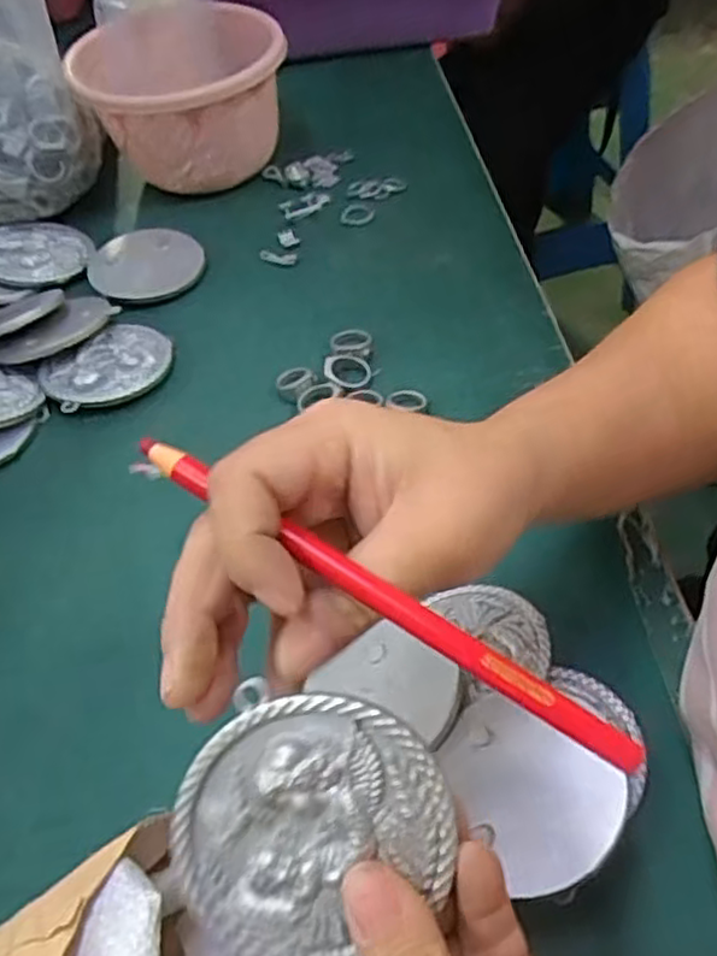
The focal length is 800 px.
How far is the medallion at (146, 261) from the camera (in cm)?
53.8
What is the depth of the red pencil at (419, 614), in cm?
22.5
